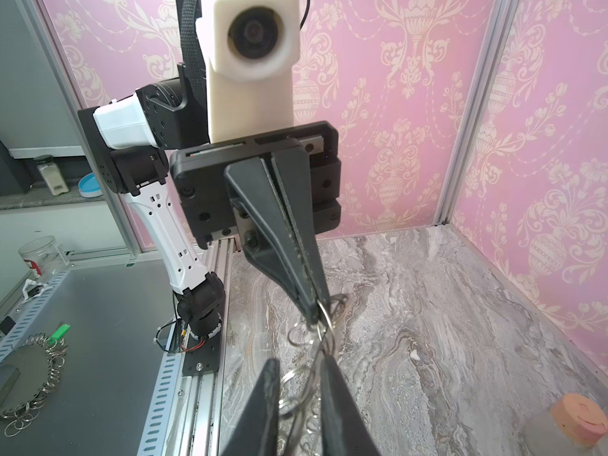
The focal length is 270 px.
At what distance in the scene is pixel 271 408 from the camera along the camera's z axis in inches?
2.92

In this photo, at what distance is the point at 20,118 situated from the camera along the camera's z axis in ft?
2.35

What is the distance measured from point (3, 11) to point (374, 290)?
1081 millimetres

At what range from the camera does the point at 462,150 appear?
32.52 inches

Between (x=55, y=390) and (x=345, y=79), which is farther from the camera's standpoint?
(x=345, y=79)

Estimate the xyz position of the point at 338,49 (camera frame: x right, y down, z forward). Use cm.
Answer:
(8.5, -40.8, 64.4)

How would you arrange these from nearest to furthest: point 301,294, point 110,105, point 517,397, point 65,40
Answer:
point 301,294
point 110,105
point 517,397
point 65,40

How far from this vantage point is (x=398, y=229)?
89.5 centimetres

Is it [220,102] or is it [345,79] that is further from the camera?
[345,79]

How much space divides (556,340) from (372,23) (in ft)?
2.53

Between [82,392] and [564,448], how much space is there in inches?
31.55

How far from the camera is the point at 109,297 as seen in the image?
0.69 metres

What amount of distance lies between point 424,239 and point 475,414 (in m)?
0.46

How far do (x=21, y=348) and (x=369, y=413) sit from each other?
2.408 ft

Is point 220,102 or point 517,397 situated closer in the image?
point 220,102

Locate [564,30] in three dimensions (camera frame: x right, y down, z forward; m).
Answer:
(0.526, -0.375, 0.542)

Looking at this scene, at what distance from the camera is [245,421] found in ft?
0.23

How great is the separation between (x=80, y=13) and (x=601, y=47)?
3.303ft

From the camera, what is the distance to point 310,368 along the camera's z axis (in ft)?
1.79

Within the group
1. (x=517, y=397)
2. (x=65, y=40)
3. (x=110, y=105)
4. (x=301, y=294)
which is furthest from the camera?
(x=65, y=40)

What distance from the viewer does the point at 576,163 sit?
0.55 metres

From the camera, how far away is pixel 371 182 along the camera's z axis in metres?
0.86

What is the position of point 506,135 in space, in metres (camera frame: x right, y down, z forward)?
(0.523, -0.224, 0.698)
